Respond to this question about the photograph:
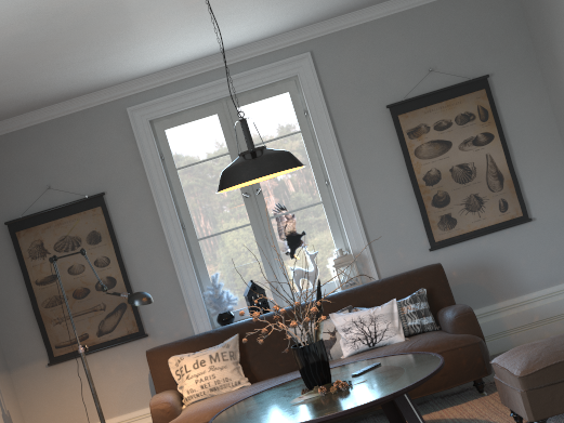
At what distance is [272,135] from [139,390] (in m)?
2.17

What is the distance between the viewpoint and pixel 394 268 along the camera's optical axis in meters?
7.26

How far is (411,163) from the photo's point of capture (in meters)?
7.24

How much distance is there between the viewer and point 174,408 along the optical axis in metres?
6.07

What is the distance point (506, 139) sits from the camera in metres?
7.31

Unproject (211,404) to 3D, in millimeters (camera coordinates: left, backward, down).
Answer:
(444, -6007, 1217)

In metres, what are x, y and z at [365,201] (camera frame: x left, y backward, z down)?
(-0.62, -7.26, -0.07)

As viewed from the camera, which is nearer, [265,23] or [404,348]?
[404,348]

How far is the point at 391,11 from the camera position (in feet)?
23.9

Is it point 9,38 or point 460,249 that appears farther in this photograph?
point 460,249

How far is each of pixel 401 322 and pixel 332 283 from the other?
1019 millimetres

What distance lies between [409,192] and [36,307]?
2.94m

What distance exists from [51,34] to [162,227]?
2336 mm

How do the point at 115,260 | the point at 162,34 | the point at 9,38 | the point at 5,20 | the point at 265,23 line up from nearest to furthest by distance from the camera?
the point at 5,20, the point at 9,38, the point at 162,34, the point at 265,23, the point at 115,260

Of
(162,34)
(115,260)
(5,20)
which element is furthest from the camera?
(115,260)

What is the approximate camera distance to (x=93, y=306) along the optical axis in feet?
23.4

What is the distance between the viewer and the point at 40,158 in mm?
7163

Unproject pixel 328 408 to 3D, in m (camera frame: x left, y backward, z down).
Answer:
(-0.22, -4.65, 0.96)

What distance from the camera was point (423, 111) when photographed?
724 cm

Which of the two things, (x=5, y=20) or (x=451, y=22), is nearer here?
(x=5, y=20)

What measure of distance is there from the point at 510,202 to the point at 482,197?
0.21 m

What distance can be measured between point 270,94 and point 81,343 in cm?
235

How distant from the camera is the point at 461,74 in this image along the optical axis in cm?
731
